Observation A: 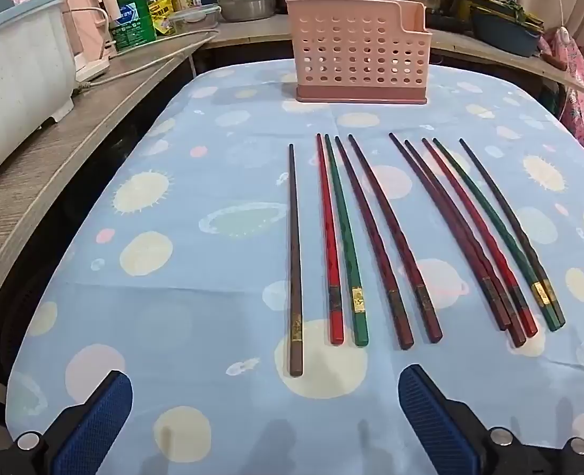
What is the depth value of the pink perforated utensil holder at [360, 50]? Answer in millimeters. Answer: about 362 millimeters
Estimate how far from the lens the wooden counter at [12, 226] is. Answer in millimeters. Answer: about 195 millimeters
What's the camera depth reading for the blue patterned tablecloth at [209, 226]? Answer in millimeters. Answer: about 264 millimeters
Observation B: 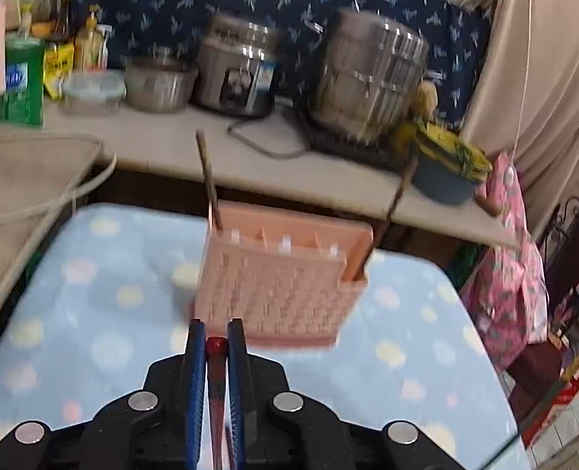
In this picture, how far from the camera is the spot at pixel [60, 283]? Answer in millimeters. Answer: about 391 millimeters
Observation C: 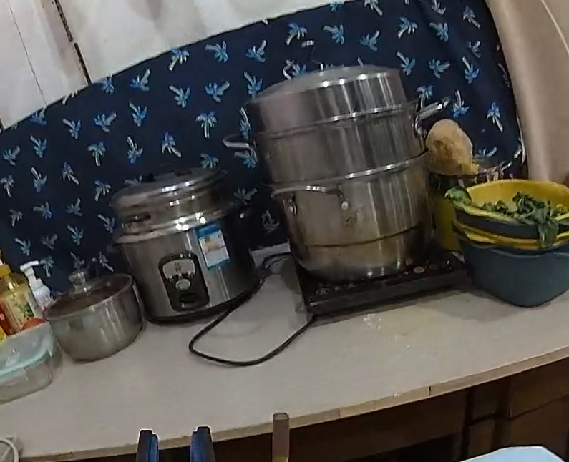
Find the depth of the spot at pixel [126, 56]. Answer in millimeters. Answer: about 1021 millimeters
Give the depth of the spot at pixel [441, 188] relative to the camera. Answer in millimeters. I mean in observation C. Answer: about 819 millimeters
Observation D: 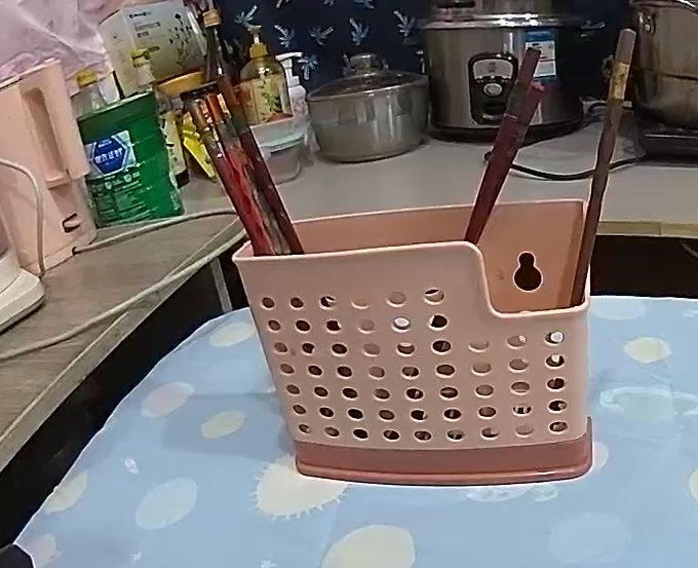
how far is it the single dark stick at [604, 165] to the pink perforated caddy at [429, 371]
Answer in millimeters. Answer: about 140 millimeters
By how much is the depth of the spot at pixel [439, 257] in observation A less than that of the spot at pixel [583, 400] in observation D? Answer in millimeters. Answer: 94 millimeters
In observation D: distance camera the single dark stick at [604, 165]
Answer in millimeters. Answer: about 304 millimeters
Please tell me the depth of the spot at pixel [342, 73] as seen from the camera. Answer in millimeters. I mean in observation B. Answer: about 818 millimeters
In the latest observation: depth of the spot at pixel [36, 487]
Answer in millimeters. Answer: about 476 millimeters
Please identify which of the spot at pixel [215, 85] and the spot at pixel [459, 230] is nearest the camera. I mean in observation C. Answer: the spot at pixel [459, 230]
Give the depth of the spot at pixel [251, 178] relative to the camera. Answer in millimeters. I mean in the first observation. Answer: about 303 millimeters
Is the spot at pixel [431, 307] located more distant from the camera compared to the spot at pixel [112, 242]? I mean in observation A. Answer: no
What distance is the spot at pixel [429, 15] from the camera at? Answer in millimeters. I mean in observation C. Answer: about 908 millimeters
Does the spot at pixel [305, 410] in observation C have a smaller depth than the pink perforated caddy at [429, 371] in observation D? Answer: no
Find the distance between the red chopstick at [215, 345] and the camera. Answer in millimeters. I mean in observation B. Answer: about 115 millimeters
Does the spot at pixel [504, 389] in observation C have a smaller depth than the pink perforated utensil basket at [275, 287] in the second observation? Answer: no
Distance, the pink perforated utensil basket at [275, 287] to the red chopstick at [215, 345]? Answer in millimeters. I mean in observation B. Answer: about 260 millimeters
